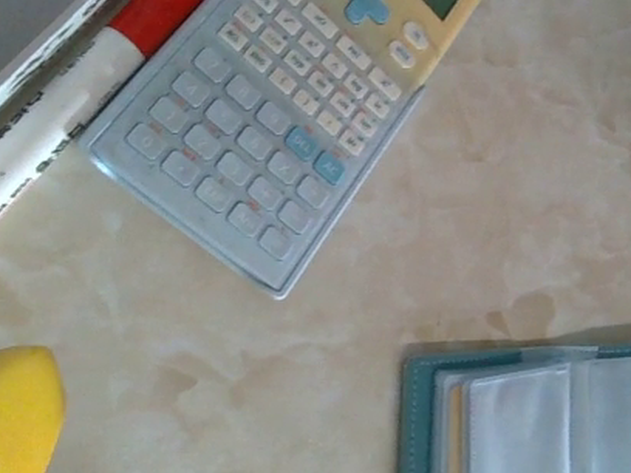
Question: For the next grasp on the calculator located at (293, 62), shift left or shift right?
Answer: left

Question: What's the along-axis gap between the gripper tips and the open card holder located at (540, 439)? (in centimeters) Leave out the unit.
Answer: 10.6

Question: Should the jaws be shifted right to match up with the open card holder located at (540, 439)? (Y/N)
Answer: Y.

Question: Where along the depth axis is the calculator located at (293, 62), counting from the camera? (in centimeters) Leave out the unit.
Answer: 20.5

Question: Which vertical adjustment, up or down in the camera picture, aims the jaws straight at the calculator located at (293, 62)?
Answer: up

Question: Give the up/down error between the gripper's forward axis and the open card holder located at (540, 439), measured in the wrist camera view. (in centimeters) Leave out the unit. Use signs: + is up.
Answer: -14.3

